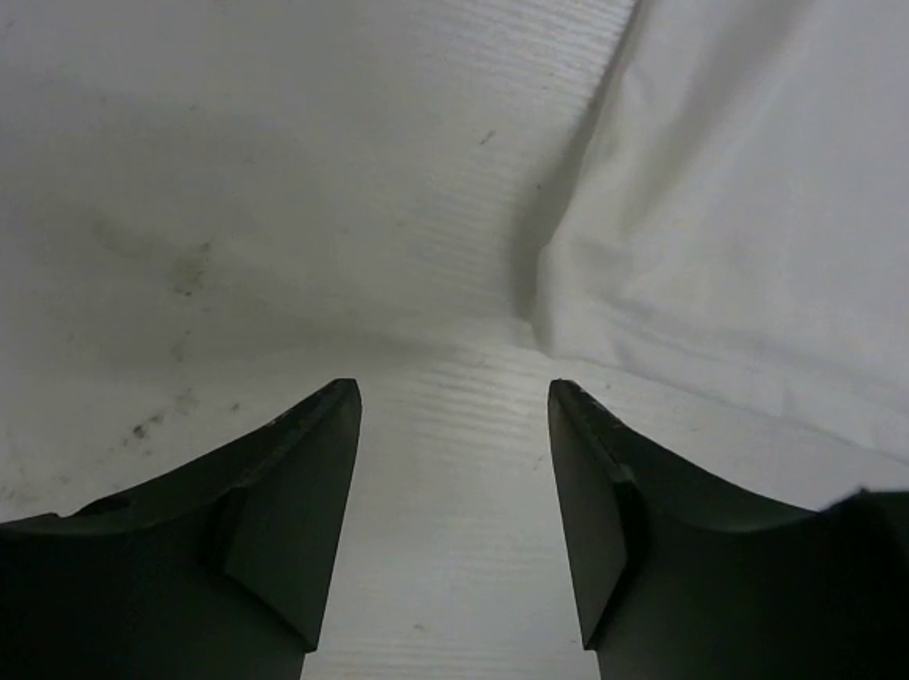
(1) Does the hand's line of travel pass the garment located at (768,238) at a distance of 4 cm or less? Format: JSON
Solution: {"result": false}
